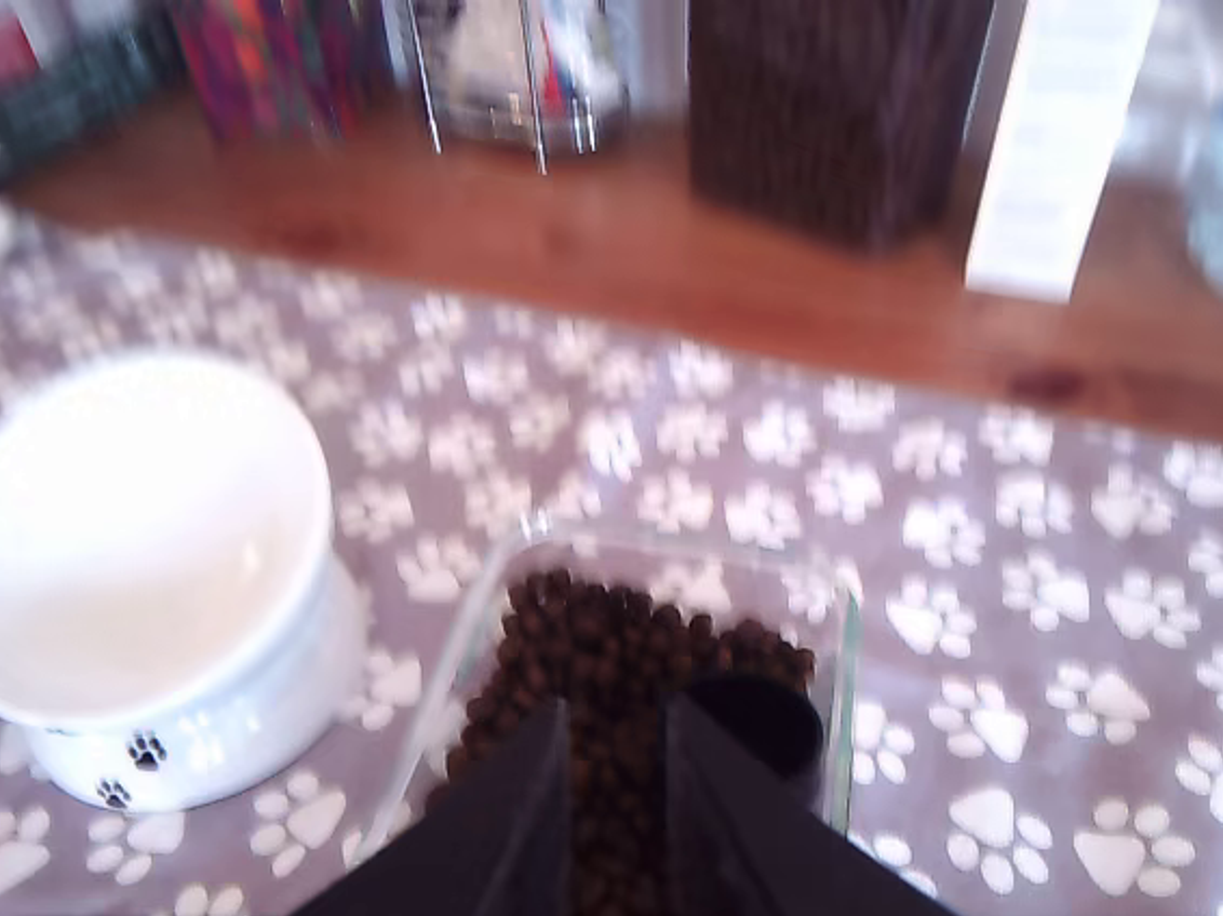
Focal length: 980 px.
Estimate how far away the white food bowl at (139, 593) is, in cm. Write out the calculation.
True size ≈ 15.2 cm
Edge pixels: (79, 370), (193, 805)
Size in pixels = √((193 - 79)² + (805 - 370)²) = 450 px
Distance = focal length × true size / size in pixels = 980 × 15.2 / 450 = 33.1 cm
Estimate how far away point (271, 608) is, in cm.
29.6
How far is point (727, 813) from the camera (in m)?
0.097
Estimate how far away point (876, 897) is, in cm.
8.2
